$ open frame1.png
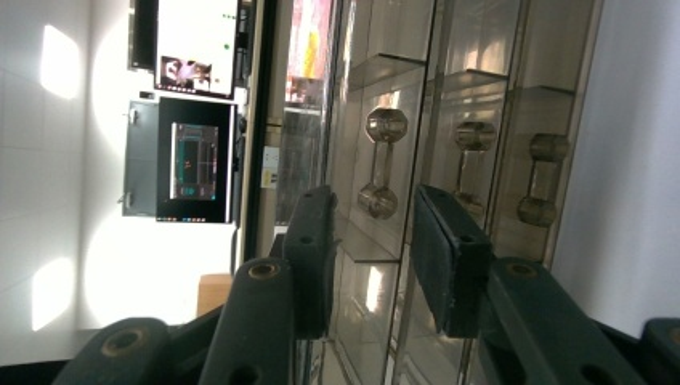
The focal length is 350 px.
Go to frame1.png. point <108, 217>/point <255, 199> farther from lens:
point <108, 217>
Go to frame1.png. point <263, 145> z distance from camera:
1.21 metres
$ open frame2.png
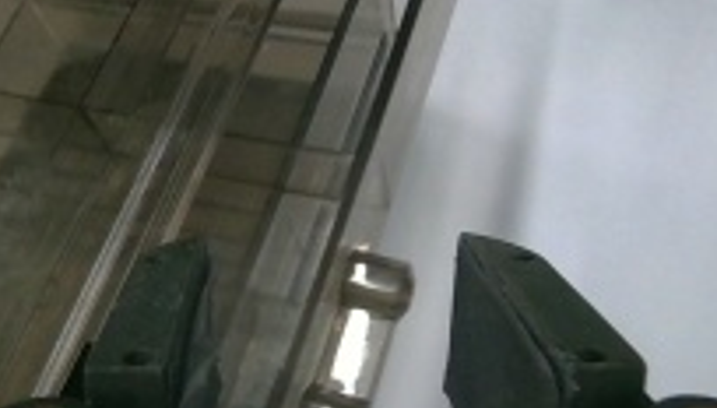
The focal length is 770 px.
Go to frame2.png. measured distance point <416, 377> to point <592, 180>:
0.08 metres
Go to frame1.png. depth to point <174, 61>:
1.36 metres
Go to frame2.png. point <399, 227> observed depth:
0.23 metres
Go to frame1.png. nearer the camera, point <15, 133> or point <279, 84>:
point <279, 84>
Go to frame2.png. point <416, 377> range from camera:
0.21 metres
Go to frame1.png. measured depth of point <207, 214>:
1.70 metres
